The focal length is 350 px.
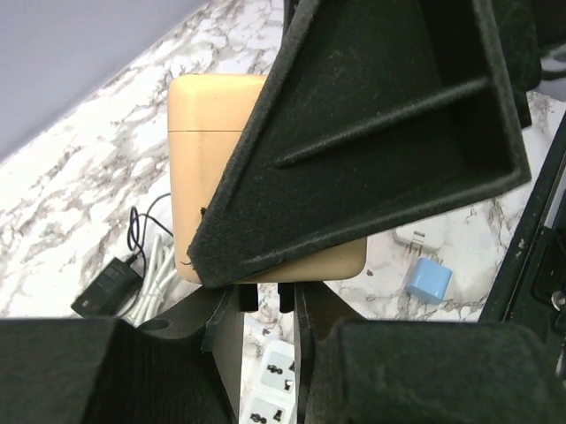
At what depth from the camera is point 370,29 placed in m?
0.081

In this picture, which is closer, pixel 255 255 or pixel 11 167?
pixel 255 255

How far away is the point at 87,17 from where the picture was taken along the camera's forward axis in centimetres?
55.3

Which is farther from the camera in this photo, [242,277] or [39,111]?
[39,111]

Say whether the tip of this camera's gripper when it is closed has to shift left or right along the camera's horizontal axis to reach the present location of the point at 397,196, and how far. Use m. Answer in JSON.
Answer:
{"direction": "right", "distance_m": 0.036}

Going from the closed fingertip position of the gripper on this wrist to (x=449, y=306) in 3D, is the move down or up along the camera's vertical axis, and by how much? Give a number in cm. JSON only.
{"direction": "down", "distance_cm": 9.4}

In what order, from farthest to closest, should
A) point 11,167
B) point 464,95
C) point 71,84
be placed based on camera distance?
point 71,84 > point 11,167 > point 464,95

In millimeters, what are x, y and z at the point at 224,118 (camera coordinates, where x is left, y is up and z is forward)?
(16, 25, 90)

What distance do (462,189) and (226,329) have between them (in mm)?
63

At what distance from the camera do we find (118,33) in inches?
24.06

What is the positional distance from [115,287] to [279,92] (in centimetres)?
39.6

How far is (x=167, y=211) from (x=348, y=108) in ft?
1.499

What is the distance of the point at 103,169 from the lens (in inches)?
21.21

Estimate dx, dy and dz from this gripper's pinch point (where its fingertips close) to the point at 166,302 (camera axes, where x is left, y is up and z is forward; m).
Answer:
(0.145, -0.091, 0.292)

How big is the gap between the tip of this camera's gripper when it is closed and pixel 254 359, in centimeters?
29.9

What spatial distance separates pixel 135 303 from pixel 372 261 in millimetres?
312

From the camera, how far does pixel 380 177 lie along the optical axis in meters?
0.089

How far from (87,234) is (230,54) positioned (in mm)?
414

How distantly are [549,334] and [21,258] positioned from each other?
0.690 metres

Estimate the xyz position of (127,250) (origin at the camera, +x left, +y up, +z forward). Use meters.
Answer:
(0.218, -0.047, 0.475)

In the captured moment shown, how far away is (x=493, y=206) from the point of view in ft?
1.632

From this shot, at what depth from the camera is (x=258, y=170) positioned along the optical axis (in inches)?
3.56

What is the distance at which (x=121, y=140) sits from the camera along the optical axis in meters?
0.565

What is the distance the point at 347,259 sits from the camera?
102mm

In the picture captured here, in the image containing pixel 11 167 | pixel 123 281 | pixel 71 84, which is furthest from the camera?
pixel 71 84

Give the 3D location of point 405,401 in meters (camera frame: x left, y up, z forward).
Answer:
(-0.010, -0.016, 0.030)

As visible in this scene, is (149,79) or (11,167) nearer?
(11,167)
